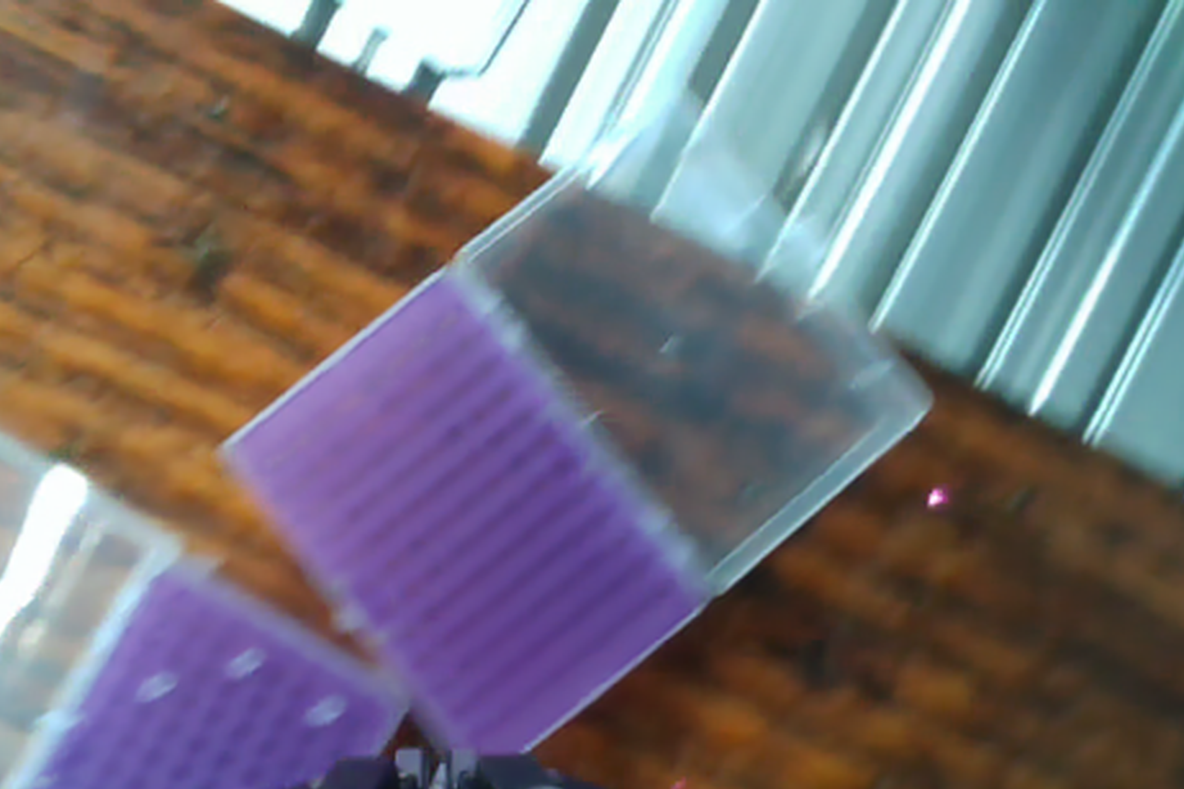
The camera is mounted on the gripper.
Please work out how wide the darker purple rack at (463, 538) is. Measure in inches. 4.7 inches
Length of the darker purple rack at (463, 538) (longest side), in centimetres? 17.4 centimetres
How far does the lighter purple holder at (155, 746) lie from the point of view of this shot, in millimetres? 328 millimetres
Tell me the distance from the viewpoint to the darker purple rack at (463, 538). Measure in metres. 0.328 metres
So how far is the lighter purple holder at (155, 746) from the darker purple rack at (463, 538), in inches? 4.1 inches
